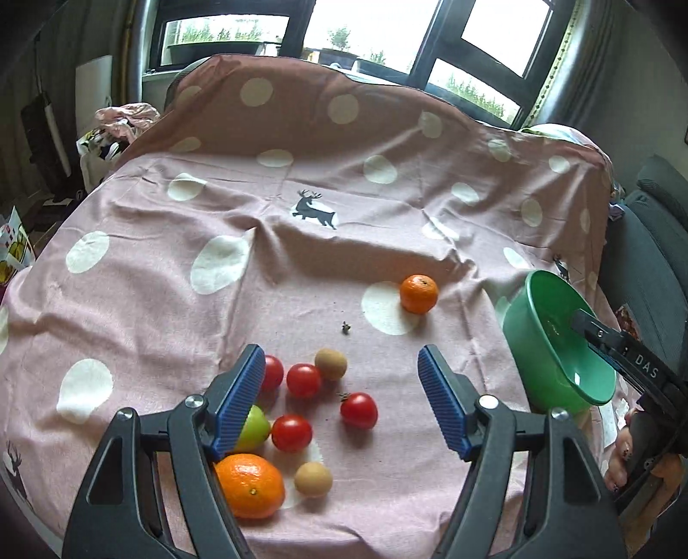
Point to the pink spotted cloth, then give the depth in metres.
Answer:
(180, 310), 0.198 metres

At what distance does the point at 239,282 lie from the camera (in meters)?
0.216

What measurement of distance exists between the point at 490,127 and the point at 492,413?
715mm

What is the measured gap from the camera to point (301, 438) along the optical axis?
0.499ft

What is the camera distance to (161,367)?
6.28 inches

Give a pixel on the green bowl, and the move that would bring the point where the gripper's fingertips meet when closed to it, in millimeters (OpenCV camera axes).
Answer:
(544, 339), offset (191, 21, 65)

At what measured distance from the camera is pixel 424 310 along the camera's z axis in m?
0.273

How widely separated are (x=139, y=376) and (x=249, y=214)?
200 mm

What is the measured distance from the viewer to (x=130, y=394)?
0.137 metres

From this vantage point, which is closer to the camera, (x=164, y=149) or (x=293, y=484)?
(x=293, y=484)

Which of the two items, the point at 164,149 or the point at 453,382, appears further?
the point at 164,149

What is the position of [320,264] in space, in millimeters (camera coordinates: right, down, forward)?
(-26, -18, 282)

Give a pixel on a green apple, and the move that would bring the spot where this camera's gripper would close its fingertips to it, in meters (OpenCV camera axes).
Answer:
(257, 428), offset (-0.056, 0.060, 0.014)

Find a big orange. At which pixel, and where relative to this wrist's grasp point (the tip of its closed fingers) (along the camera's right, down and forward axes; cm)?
(252, 485), offset (-5.1, 7.7, -2.4)

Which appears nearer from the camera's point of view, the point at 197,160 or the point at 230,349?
the point at 230,349

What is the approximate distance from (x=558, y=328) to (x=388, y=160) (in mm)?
429

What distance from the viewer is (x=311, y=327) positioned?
241 millimetres

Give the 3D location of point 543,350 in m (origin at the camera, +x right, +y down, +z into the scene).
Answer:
(0.191, 0.067, 0.196)

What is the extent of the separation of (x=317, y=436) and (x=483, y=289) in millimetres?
253

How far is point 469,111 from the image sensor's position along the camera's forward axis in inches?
42.00

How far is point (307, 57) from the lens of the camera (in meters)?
0.867
